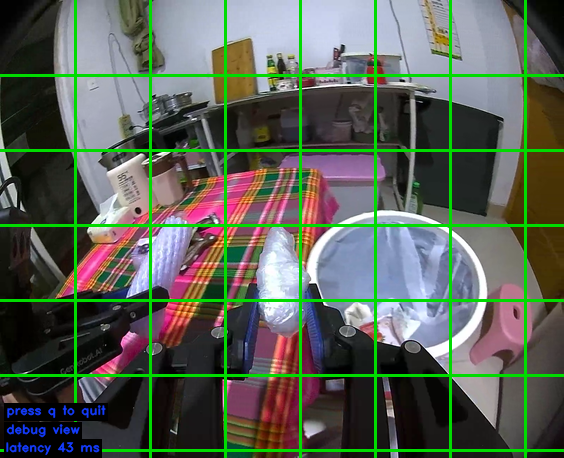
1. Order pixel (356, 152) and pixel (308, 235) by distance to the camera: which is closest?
Pixel (308, 235)
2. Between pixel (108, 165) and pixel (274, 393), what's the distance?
62.5 cm
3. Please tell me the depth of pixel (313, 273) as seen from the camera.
25.1 cm
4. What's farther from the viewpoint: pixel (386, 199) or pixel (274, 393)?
Pixel (386, 199)
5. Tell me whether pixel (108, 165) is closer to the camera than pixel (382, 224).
No
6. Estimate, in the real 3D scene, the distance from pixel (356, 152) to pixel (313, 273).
108.2 cm
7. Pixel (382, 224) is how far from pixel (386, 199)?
108.6 cm
